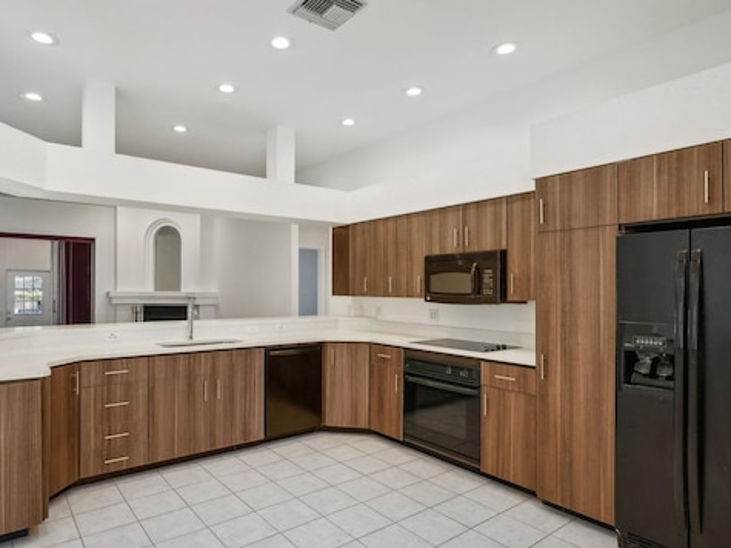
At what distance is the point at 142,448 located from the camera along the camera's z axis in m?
3.27

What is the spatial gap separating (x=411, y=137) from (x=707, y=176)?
2888 mm

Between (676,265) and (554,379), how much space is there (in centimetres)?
93

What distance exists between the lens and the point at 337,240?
5.20 meters

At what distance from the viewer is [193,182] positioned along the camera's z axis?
155 inches

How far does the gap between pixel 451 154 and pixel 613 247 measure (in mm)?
2103

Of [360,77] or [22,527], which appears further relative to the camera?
[360,77]

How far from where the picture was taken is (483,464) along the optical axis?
131 inches

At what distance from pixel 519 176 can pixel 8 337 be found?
3849 millimetres

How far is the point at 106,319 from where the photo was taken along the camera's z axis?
22.3 ft

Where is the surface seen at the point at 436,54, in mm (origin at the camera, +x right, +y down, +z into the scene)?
(473, -1499, 3226)

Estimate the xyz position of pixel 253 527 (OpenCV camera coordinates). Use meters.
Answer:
(-0.65, 1.46, 2.58)

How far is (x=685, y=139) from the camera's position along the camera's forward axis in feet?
7.89

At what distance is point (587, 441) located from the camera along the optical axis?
8.93ft

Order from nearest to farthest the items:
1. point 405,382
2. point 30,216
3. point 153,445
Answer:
point 153,445, point 405,382, point 30,216

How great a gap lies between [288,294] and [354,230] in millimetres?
1781

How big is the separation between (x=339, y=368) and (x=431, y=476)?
4.35 ft

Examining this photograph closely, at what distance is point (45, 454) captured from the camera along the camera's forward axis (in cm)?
241

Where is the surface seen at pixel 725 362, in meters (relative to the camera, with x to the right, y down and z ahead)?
(1.63, 0.41, 2.22)

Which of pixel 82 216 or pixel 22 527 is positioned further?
pixel 82 216

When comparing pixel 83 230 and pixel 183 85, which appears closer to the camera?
pixel 183 85

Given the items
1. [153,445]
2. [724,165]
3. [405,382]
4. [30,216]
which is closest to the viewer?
[724,165]

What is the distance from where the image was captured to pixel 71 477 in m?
2.91
